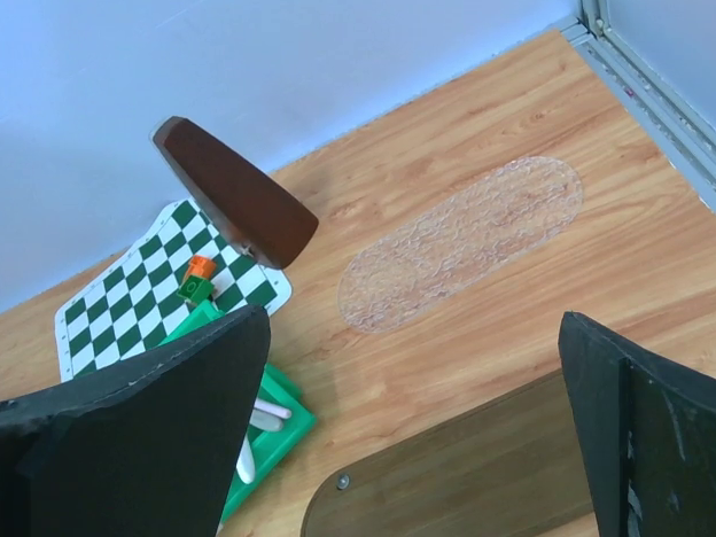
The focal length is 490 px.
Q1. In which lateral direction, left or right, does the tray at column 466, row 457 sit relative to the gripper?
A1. Right, as far as I can tell.

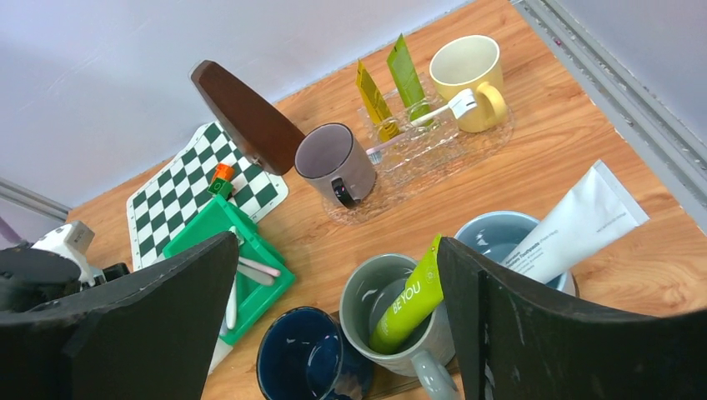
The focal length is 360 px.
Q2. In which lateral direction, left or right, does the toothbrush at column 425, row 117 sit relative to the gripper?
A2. Right, as far as I can tell.

